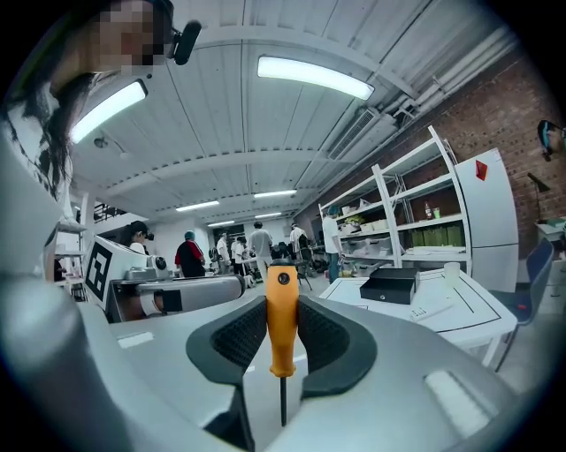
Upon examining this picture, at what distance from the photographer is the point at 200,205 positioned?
10.178ft

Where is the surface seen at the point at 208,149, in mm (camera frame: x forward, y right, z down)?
(1918, -1276, -1344)

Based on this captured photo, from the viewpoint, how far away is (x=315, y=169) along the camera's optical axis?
133.26 inches

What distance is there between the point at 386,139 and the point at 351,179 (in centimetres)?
136.4

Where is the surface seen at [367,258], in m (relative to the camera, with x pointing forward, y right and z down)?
(2.099, 1.488, 0.533)

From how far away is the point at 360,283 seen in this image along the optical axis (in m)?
0.731

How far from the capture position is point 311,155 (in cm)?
253.2

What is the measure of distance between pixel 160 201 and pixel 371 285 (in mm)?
4756

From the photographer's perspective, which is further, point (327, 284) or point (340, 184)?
point (340, 184)

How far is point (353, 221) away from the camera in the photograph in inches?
95.47

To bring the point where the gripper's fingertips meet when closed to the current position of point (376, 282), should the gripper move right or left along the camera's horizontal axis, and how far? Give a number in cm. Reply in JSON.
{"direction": "right", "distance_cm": 50.7}

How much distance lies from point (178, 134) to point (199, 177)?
1.258 meters

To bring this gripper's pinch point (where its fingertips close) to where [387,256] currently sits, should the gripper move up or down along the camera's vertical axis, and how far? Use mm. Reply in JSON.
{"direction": "down", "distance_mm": 375}

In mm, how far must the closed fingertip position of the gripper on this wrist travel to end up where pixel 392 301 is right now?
634

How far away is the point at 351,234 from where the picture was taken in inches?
94.58

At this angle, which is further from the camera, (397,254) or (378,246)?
(378,246)

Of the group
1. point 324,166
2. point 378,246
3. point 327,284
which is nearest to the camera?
point 378,246

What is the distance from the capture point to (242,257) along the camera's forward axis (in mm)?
4271

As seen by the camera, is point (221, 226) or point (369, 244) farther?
point (221, 226)

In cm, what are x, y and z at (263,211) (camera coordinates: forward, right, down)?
(523.5, -75.4, -66.0)

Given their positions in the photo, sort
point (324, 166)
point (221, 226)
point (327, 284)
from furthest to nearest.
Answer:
point (221, 226)
point (324, 166)
point (327, 284)

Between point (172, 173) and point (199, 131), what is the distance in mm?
999

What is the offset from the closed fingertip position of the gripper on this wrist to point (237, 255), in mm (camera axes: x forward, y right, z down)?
(4023, -1458, 836)

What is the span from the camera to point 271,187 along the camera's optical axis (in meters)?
4.040

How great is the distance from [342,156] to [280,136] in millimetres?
1305

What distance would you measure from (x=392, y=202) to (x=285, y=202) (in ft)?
12.948

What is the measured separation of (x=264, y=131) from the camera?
1863 mm
